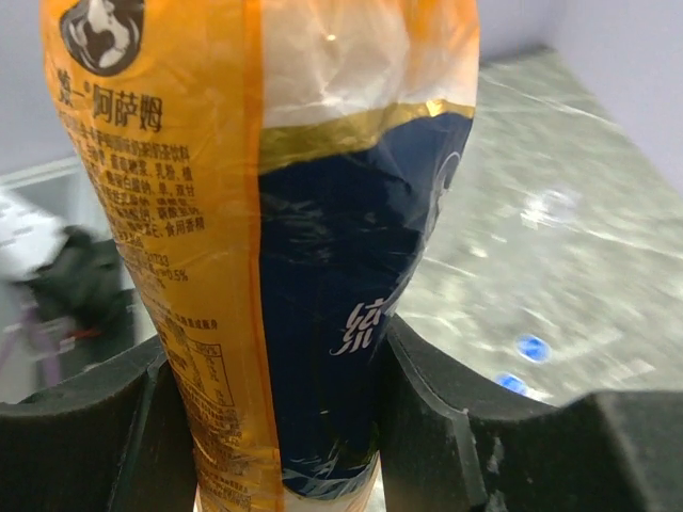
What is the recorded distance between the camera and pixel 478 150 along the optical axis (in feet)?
2.22

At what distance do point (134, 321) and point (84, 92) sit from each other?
1.849 ft

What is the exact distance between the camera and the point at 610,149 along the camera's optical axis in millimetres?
662

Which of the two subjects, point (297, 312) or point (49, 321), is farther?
point (49, 321)

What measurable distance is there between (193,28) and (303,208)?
0.086ft

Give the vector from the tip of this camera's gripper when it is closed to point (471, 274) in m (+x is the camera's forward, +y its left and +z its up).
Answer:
(0.426, -0.172, -0.005)

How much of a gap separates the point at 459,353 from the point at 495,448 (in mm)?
496

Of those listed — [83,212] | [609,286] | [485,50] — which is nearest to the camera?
[609,286]

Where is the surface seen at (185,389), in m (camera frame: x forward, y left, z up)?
(0.093, 0.032, -0.027)

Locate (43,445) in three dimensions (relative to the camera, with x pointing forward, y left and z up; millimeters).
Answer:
(50, 34, -22)

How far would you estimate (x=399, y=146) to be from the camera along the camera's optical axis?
6.6 cm

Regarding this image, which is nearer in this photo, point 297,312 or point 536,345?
point 297,312

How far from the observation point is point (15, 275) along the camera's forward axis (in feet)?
1.40

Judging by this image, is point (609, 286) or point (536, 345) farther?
point (609, 286)

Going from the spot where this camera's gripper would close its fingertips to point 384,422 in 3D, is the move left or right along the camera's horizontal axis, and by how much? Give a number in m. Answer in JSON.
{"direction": "right", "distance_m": 0.026}

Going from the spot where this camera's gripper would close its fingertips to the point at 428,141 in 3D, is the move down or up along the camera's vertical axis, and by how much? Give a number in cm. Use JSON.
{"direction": "up", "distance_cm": 3.5}

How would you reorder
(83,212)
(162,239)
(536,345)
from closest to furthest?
(162,239) → (536,345) → (83,212)

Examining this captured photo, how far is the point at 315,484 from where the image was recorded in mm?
106

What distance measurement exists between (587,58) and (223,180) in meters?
0.81

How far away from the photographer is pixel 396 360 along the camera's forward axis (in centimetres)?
10.0

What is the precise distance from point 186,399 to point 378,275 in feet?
0.16

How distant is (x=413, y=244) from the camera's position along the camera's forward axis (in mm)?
77

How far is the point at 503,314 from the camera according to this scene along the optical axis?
0.55 metres

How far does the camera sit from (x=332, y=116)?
59 millimetres

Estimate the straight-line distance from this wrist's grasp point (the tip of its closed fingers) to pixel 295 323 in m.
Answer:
0.07

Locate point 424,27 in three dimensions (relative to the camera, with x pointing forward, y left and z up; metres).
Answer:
(0.064, -0.011, 0.031)
